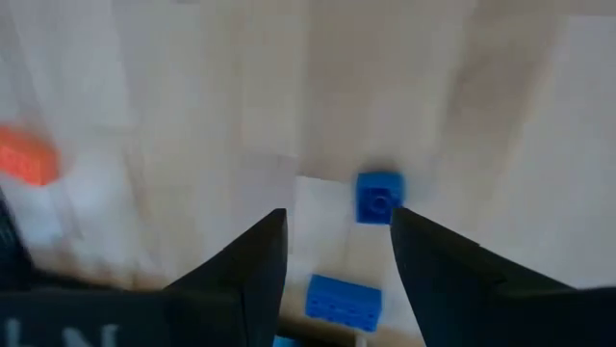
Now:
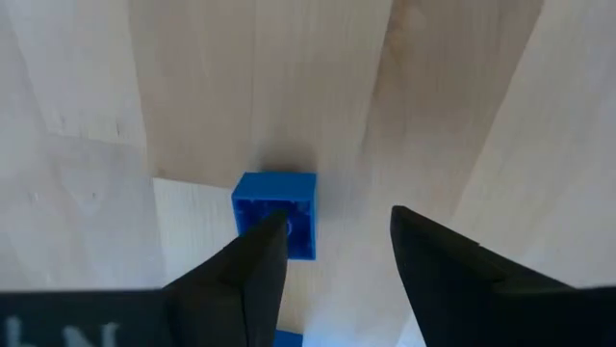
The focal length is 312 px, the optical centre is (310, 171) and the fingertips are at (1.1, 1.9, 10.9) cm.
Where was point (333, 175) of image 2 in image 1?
[412, 172]
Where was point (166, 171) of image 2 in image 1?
[307, 171]
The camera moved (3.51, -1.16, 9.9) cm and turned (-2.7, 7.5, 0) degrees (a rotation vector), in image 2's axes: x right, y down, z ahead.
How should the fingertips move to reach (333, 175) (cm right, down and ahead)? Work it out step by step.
Same point in image 1: (412, 172)
Lens distortion: small
With the camera's turn undone = (412, 172) rotated by (2.7, -7.5, 0) degrees = (368, 157)
Shift in x = 368 - 333 = 35 px
Pixels from centre = 368 - 310 = 58 px
Depth = (focal length × move right - pixels from centre × move ahead) / shift = (312 × 3.51 - 58 × 9.9) / 35 = (1095.12 - 574.2) / 35 = 520.92 / 35 = 14.9 cm
Right of the camera = (x - centre x) × depth / focal length = (333 - 310) × 14.9 / 312 = 1.1 cm
Down from the camera = (y - centre y) × depth / focal length = (175 - 171) × 14.9 / 312 = 0.2 cm
From the fingertips = (right, down, depth) - fingertips = (1.1, 0.2, 14.9) - (1.1, 1.9, 10.9) = (0.0, -1.7, 4.0) cm
Between the fingers? no
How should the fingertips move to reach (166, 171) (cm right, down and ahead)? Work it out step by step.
Same point in image 1: (307, 171)
Lens distortion: small
With the camera's turn undone = (307, 171) rotated by (2.7, -7.5, 0) degrees = (266, 156)
Shift in x = 266 - 166 = 100 px
Pixels from centre = 266 - 310 = -44 px
Depth = (focal length × move right - pixels from centre × move ahead) / shift = (312 × 3.51 - (-44) × 9.9) / 100 = (1095.12 - (-435.6)) / 100 = 1530.72 / 100 = 15.3 cm
Right of the camera = (x - centre x) × depth / focal length = (166 - 310) × 15.3 / 312 = -7.1 cm
Down from the camera = (y - centre y) × depth / focal length = (171 - 171) × 15.3 / 312 = 0.0 cm
From the fingertips = (right, down, depth) - fingertips = (-7.1, 0.0, 15.3) - (1.1, 1.9, 10.9) = (-8.2, -1.9, 4.4) cm
Between the fingers? no
